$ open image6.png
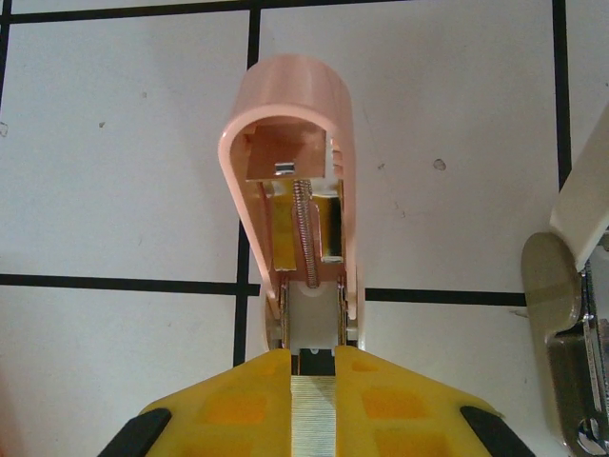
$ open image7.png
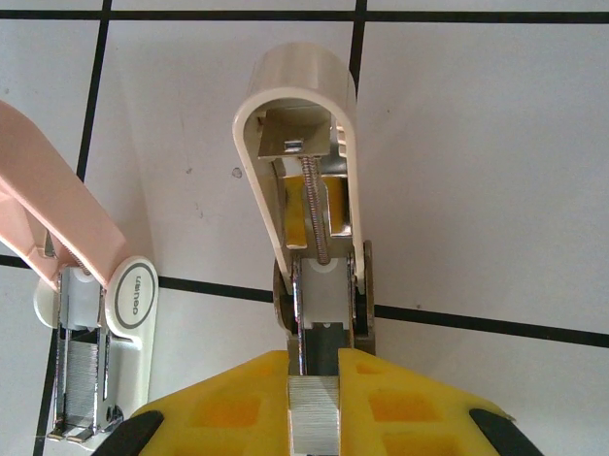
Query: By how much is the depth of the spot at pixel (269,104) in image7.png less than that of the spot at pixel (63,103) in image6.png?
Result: 7.1 cm.
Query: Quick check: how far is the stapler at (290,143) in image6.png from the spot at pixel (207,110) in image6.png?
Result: 8.0 cm.
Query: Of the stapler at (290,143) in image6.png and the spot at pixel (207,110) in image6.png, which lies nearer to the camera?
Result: The stapler at (290,143) in image6.png.
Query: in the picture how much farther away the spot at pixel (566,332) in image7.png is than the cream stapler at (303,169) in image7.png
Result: 3.8 cm.
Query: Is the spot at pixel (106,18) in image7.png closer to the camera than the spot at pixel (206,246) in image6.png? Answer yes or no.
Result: No.
